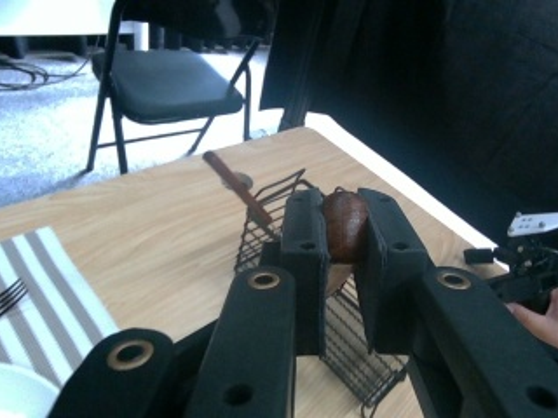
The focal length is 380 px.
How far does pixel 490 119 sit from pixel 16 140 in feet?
5.621

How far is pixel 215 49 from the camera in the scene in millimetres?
2478

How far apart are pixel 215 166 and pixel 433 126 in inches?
50.90

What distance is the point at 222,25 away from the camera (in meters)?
1.147

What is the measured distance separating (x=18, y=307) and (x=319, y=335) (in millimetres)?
397

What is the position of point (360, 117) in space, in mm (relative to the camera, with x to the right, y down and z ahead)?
(363, -408, 1668)

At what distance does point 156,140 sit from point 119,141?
0.530 m

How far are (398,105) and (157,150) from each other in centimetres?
97.9

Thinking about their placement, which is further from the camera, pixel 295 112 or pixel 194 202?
pixel 295 112

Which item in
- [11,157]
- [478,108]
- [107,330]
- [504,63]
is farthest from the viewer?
[11,157]

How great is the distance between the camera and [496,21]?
3.804 ft

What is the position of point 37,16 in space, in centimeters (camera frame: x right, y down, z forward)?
(-105.2, -84.3, 171.0)

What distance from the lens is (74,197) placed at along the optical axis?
0.493 metres

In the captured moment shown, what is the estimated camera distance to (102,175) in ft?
4.678

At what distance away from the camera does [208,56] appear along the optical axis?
2406mm

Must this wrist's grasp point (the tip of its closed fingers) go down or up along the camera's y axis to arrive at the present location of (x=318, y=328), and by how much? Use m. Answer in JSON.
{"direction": "down", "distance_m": 0.018}

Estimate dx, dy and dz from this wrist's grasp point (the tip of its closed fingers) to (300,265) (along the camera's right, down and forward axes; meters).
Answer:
(-0.012, 0.004, -0.036)

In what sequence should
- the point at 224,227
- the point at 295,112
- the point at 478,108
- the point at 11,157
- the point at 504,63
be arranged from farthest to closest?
1. the point at 295,112
2. the point at 11,157
3. the point at 478,108
4. the point at 504,63
5. the point at 224,227

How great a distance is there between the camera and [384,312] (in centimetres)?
7.9

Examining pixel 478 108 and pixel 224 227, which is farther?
pixel 478 108

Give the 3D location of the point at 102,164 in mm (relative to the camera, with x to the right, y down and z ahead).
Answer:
(-667, -168, 1471)

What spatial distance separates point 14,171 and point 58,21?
838 mm

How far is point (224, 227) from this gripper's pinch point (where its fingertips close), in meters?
0.407

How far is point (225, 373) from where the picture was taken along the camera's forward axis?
51 mm

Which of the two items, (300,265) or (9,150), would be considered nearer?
(300,265)

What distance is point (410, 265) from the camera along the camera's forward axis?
0.247 feet

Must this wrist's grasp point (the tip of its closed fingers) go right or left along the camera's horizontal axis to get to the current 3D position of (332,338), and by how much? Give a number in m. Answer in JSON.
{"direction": "right", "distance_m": 0.043}
